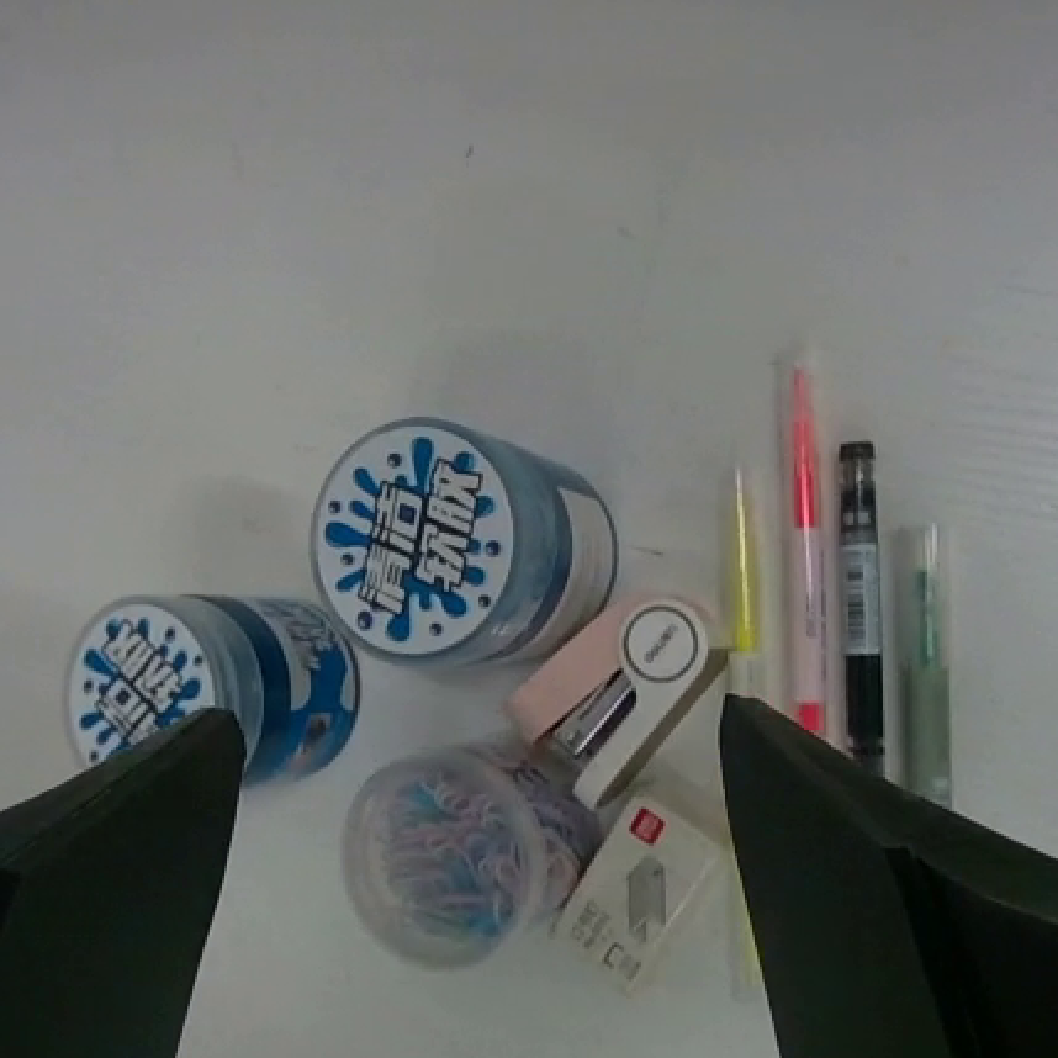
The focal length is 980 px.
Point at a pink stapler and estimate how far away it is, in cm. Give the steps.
Location: (615, 691)
Opposite edges: (575, 639), (669, 733)
Span in pixels = sqrt((669 - 575)**2 + (733 - 639)**2) = 133 px
Physical span ~ 3.8 cm
Distance from the camera = focal length * physical span / span in pixels = 980 * 3.8 / 133 = 28.0 cm
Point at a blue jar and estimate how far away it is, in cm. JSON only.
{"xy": [462, 548], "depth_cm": 24.5}
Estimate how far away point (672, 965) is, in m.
0.289
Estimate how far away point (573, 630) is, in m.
0.289
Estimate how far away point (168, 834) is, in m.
0.118
